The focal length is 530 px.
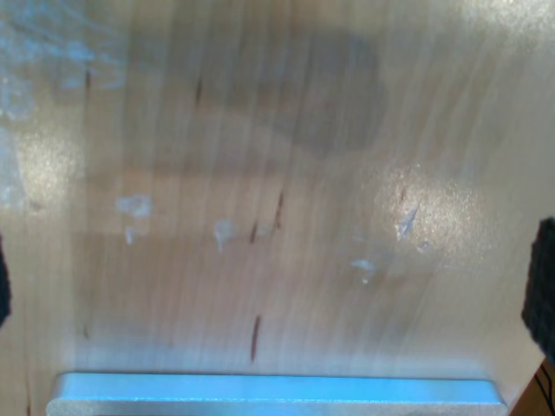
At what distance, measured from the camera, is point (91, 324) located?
12.9cm

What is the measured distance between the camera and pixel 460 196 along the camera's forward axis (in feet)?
0.400

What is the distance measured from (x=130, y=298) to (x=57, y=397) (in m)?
0.035

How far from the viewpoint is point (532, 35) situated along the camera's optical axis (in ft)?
0.338

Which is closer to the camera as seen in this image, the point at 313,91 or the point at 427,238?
the point at 313,91

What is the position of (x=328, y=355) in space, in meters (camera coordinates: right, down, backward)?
(0.012, 0.041, -0.146)

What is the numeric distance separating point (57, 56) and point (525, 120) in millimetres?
94

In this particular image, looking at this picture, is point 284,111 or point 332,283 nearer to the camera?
point 284,111

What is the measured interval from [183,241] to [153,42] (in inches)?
1.74

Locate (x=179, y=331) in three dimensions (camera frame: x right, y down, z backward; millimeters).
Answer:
(-26, 32, -134)

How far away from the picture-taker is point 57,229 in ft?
0.372

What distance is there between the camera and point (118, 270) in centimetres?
12.1

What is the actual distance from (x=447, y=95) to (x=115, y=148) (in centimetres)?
6.7

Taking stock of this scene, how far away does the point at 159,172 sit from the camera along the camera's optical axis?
10.9 centimetres

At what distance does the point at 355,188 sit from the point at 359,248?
0.056ft

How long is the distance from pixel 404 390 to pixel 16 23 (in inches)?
5.22

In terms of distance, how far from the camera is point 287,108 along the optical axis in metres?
0.105

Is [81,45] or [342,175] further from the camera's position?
[342,175]

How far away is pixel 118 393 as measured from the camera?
13.8 centimetres

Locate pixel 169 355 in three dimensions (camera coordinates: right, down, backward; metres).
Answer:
(-0.030, 0.039, -0.138)

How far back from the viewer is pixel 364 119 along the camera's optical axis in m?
0.108
